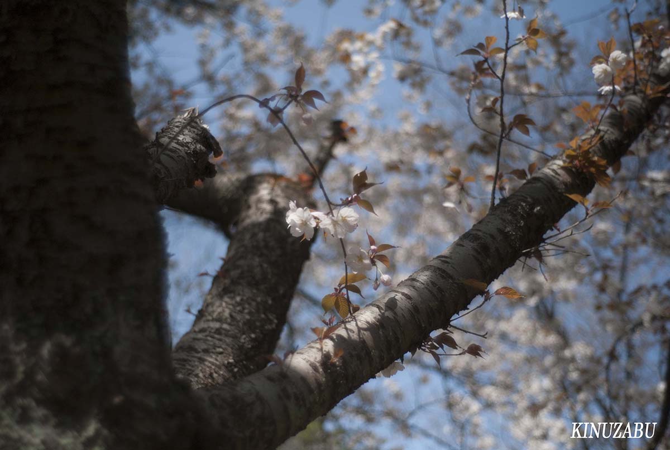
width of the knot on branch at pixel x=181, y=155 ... 8.1 centimeters
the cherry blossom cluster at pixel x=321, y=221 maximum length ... 7.7 centimeters
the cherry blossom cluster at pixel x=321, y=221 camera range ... 63.4 centimeters
